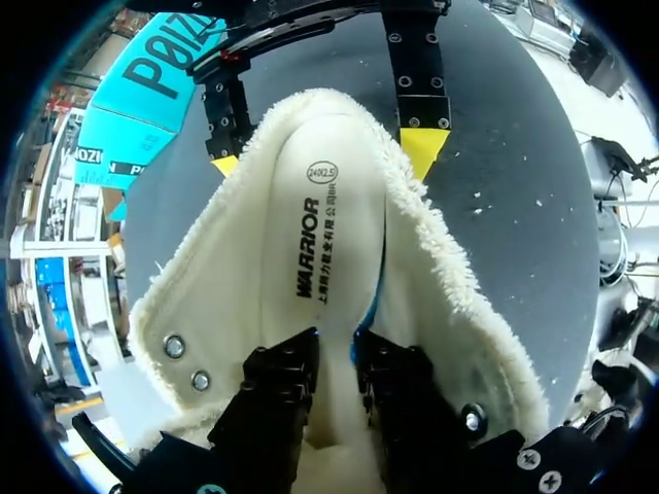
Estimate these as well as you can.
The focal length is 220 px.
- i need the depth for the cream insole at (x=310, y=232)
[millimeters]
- ~106 mm
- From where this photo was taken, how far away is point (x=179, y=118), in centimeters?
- ~19.5 cm
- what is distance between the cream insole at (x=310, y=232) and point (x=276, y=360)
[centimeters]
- ~6.2 cm
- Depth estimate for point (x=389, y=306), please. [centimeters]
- ~9.5 cm
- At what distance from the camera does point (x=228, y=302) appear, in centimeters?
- ~8.7 cm
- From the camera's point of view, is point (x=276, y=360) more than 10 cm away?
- no
